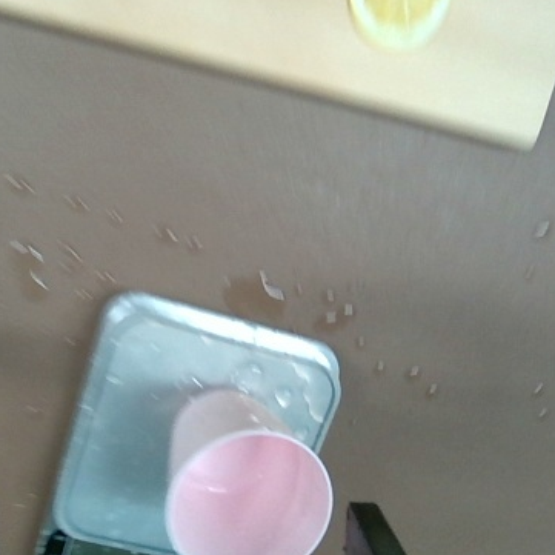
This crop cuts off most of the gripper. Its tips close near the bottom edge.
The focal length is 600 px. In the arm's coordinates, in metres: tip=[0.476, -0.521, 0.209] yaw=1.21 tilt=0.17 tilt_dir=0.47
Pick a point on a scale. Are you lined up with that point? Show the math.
Scale: pixel (162, 352)
Where the gripper would land: (151, 359)
Error right in the image ≈ 0.006 m
Error up in the image ≈ 0.003 m
Image right, in the arm's axes = (cos(yaw), sin(yaw)) = (cos(1.21), sin(1.21)) = (0.353, 0.936)
Image up, in the arm's axes = (-sin(yaw), cos(yaw)) = (-0.936, 0.353)
Move = error right × image right + error up × image up = 0.006 × (0.353, 0.936) + 0.003 × (-0.936, 0.353) = (-0.001, 0.007) m
New position = tip + move = (0.476, -0.521) + (-0.001, 0.007) = (0.475, -0.514) m
Distance to move = √((-0.001)² + 0.007²) = 0.007 m
Lined up (within 0.02 m)? 0.007 < 0.02, so yes
